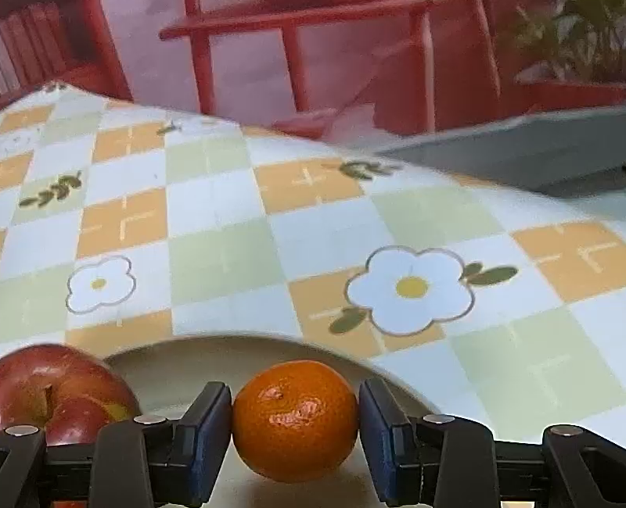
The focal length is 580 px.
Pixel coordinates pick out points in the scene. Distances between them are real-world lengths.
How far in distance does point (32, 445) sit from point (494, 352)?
0.595 ft

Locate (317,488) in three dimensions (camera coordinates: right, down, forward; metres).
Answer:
(0.002, 0.077, 0.181)

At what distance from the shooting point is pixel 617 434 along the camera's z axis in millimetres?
182

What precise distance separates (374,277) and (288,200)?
81 millimetres

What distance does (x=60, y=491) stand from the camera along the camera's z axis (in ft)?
0.282

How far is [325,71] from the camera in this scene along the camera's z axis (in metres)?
0.797

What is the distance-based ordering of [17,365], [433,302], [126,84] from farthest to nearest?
[126,84]
[433,302]
[17,365]

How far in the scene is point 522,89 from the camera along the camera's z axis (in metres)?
0.857

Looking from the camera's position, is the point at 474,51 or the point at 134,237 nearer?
the point at 134,237

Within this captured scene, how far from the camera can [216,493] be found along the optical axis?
184 millimetres

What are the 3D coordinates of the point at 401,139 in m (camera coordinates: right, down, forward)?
(0.136, -0.176, 0.884)

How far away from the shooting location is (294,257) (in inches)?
11.17

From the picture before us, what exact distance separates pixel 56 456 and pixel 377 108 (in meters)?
0.808

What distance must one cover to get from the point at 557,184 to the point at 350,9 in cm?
54.7

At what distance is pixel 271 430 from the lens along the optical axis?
5.31 inches

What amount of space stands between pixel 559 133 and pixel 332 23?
0.441 m

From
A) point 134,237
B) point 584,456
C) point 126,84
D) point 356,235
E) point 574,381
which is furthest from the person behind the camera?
point 126,84

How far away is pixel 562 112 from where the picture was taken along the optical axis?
892 millimetres

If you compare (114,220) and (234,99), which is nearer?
(114,220)

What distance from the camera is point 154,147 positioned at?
39.7cm

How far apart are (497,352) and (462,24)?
68.2 cm

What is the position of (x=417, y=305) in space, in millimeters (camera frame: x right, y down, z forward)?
(45, 22, 248)

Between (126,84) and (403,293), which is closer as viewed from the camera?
(403,293)
